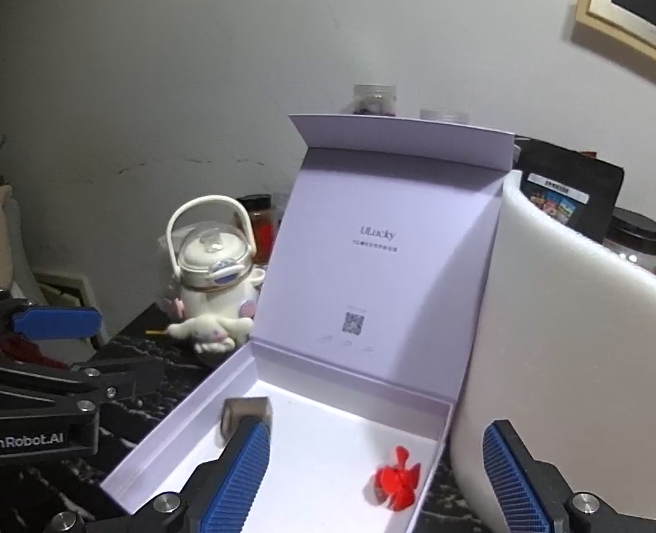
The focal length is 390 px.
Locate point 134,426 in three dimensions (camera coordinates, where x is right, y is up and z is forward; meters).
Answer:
(-0.218, -0.164, 0.358)

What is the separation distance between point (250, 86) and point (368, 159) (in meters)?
0.302

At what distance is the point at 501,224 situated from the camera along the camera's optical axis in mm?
269

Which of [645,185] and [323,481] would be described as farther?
[645,185]

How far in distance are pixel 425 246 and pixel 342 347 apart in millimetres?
123

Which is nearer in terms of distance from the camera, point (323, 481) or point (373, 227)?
point (323, 481)

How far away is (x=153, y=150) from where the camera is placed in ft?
2.219

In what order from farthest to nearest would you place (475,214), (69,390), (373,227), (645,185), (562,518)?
(645,185) → (373,227) → (475,214) → (69,390) → (562,518)

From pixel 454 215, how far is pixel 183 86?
0.535 m

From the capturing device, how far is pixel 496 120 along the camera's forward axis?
0.468 meters

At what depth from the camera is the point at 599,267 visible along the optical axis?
149mm

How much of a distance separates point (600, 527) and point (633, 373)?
0.128 metres

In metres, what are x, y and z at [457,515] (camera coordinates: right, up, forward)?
(0.105, -0.208, 0.261)

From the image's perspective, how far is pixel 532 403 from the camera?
21.2 cm

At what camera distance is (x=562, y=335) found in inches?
7.17

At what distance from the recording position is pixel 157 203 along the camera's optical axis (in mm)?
721

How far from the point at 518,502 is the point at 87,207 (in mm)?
989

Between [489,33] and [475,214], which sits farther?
[489,33]

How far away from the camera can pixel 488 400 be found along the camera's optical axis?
0.853ft

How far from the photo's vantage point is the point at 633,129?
1.289 ft

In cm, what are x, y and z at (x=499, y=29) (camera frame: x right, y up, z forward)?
(21.5, 33.4, 41.6)

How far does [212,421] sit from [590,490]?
13.32 inches

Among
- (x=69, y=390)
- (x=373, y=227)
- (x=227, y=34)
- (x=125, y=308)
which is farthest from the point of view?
(x=125, y=308)
